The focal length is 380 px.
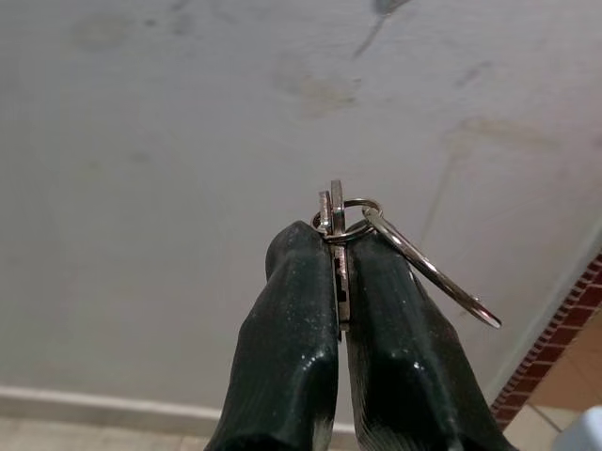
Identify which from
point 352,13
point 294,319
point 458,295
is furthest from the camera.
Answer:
point 352,13

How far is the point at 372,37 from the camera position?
1.641 ft

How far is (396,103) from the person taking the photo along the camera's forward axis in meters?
0.55

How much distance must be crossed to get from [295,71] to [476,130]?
28.0cm

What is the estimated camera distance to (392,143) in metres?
0.58

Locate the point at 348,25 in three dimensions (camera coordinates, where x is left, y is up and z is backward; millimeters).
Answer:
(-61, 253, -492)

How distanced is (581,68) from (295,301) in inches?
25.17

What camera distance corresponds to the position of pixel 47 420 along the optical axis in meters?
0.89

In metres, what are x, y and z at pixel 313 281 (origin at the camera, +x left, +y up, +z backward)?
(-0.002, -0.011, -0.070)

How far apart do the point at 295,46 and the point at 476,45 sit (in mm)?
240

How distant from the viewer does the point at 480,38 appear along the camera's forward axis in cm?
50.3

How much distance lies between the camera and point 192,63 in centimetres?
51.7

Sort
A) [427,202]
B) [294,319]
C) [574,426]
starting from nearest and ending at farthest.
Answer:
1. [294,319]
2. [574,426]
3. [427,202]

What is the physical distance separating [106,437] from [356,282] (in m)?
1.06

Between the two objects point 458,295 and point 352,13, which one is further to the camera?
point 352,13

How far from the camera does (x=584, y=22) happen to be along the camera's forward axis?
495 mm

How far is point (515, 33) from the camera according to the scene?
0.50 meters

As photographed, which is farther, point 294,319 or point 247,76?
point 247,76

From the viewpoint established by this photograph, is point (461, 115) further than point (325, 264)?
Yes

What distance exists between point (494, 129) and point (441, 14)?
184mm

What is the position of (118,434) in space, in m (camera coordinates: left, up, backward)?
(0.433, -0.504, -0.903)

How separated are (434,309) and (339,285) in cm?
2.0

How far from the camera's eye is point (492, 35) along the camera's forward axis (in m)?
0.50
